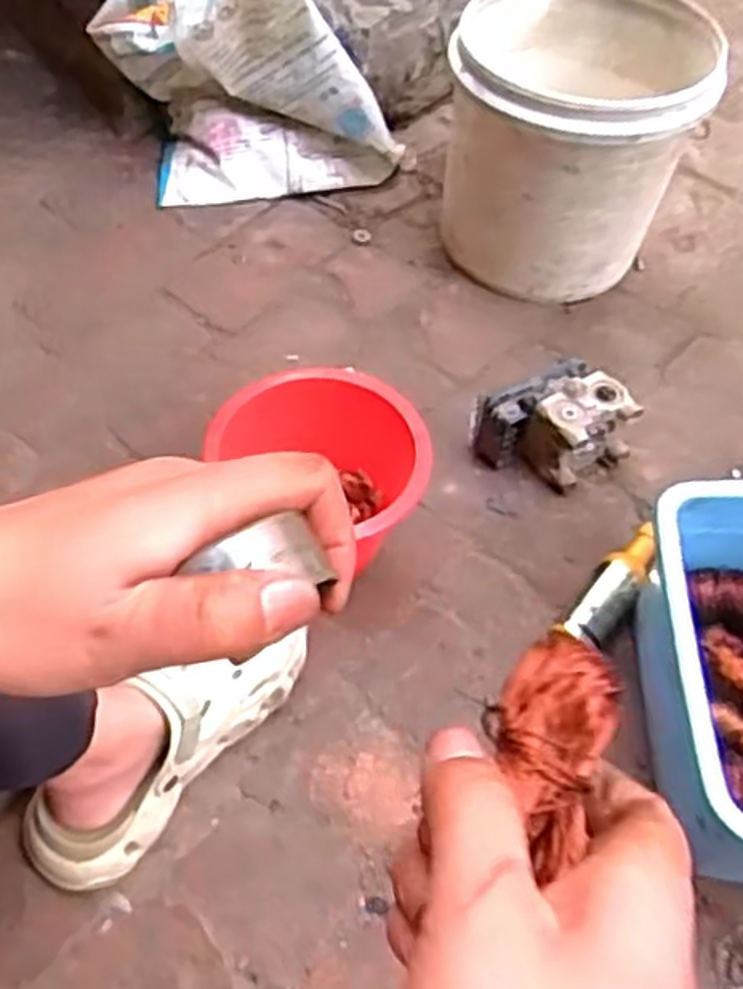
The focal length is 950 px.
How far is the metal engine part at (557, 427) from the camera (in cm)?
86.0
